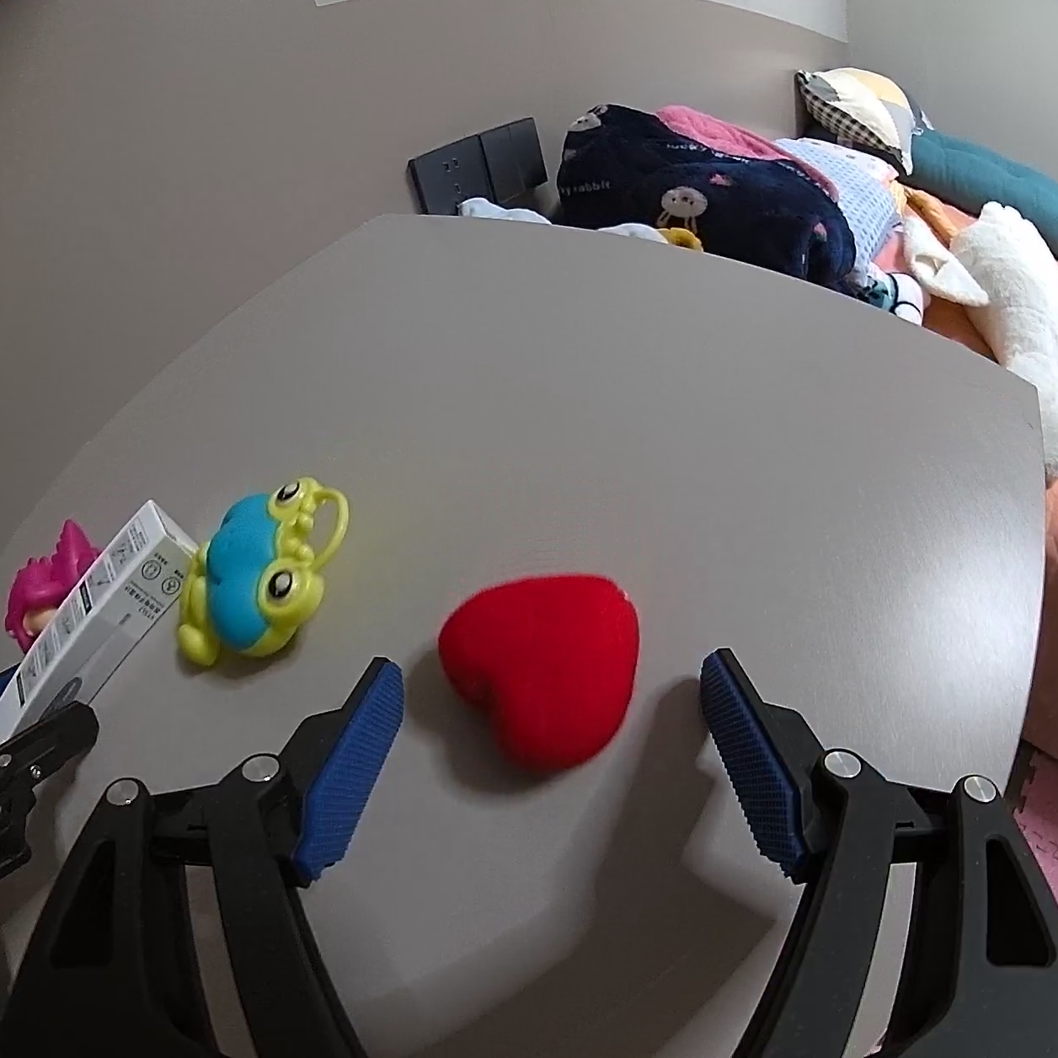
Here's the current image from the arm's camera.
How wide is the red plush heart at (539,653), for grasping purposes?
A. 5.9 cm
B. 1.9 cm
C. 2.7 cm
D. 4.0 cm
D. 4.0 cm
